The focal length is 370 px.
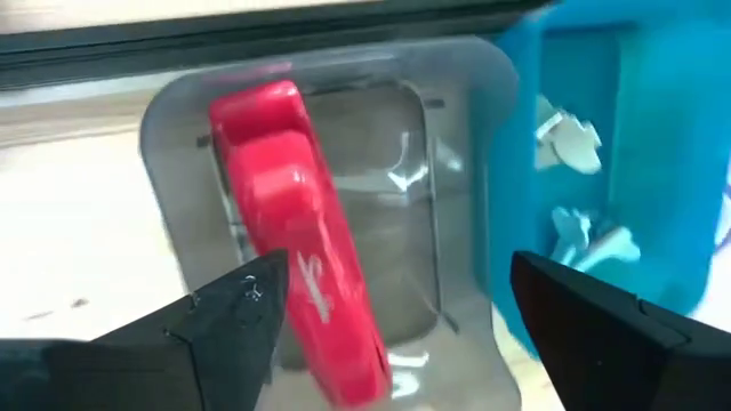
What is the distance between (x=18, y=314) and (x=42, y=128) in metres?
0.103

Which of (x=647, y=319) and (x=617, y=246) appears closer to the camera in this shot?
(x=647, y=319)

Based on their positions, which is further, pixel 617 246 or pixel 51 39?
pixel 617 246

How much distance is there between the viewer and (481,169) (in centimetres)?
21.8

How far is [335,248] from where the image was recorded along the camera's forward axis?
13.1cm

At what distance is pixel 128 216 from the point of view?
0.637ft

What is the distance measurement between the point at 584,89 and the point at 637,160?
0.062 m

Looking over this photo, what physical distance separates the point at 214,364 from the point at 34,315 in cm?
20.4

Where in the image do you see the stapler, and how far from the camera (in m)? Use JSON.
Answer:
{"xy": [304, 233], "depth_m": 0.123}

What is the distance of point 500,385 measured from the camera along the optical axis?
0.302 m

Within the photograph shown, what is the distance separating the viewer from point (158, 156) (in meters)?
0.191

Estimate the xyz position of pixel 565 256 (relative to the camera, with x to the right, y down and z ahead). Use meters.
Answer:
(0.138, 0.033, 0.256)

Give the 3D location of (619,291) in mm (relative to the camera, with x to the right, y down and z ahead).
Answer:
(53, 17, 77)

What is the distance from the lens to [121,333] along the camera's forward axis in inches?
2.41

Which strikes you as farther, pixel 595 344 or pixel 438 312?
pixel 438 312

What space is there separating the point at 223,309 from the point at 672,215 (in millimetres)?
275

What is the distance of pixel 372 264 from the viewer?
9.44 inches

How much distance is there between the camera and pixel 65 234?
18.9 centimetres
